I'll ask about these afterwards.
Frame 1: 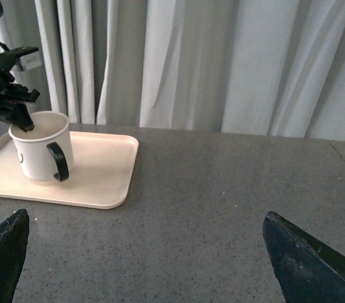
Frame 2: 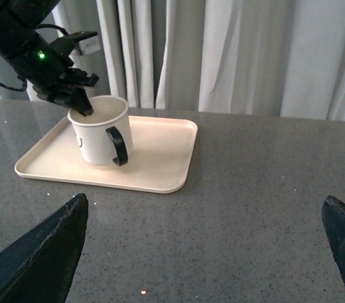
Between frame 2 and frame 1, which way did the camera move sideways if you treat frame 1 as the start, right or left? left
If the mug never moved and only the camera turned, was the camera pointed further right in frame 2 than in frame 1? no
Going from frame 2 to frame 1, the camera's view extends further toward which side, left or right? right
